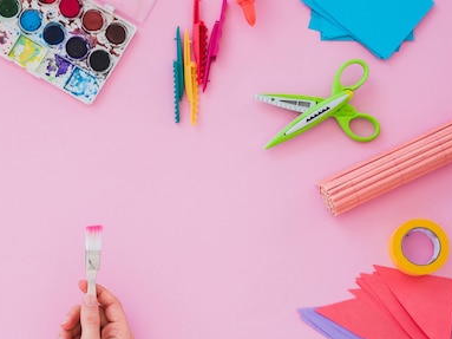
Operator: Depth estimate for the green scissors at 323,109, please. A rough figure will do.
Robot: 1163 mm
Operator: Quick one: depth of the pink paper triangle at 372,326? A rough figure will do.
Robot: 1169 mm
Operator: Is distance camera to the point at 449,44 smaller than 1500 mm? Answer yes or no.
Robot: Yes
